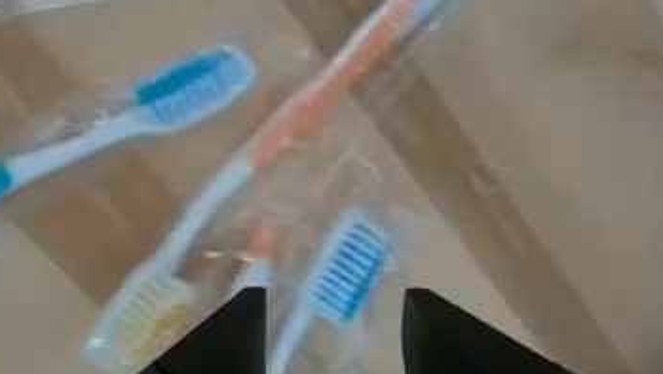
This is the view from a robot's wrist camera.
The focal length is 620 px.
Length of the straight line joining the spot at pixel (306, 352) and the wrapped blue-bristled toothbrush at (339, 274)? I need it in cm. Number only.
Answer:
2.6
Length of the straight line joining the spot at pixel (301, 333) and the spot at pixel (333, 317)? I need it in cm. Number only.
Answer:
1.0
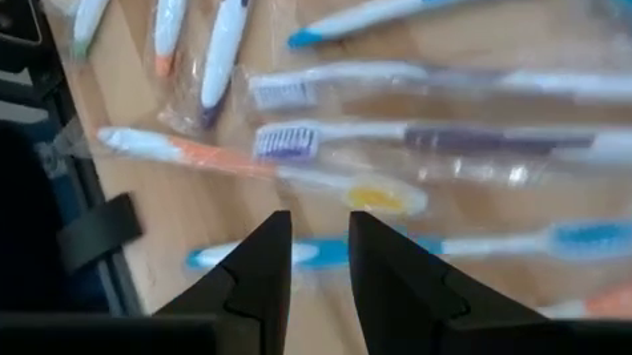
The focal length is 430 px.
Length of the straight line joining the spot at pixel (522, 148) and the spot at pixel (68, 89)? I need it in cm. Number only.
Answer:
24.0
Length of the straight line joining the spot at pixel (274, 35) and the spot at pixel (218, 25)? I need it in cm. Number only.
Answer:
2.7
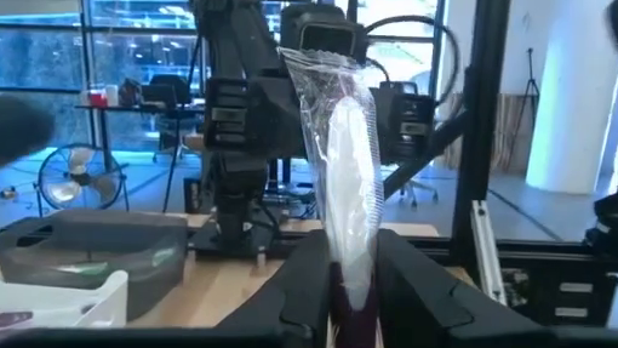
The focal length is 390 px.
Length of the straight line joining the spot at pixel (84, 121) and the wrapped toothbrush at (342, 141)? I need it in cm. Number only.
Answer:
468.4
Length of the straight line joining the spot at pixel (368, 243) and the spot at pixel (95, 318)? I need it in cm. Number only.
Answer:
32.1
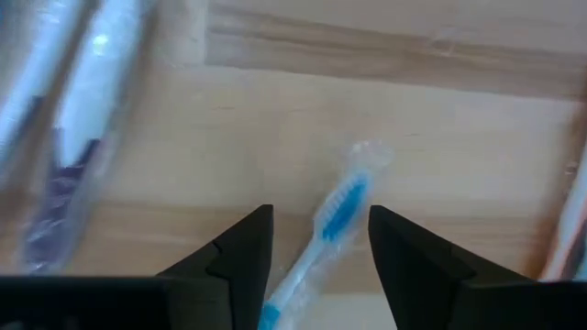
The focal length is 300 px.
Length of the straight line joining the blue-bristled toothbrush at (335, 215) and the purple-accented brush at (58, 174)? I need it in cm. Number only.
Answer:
10.1
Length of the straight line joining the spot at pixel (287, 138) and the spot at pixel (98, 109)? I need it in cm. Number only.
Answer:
6.6
